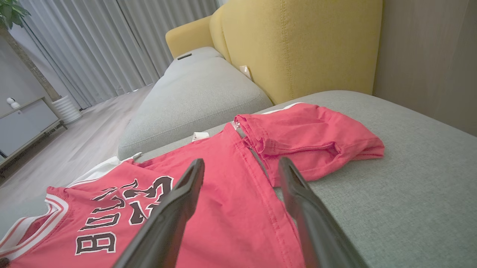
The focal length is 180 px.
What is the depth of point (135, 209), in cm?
25.1
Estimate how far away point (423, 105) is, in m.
0.459
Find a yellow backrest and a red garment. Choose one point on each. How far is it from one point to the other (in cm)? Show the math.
Yellow backrest: pixel (303, 42), depth: about 46.3 cm
Red garment: pixel (307, 133), depth: about 24.1 cm
Offset across the image: about 26.5 cm
Depth offset = 46.3 - 24.1 = 22.2 cm
Straight-line distance = sqrt(offset across the image^2 + depth offset^2) = sqrt(26.5^2 + 22.2^2) = 34.6 cm
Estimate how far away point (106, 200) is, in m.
0.282
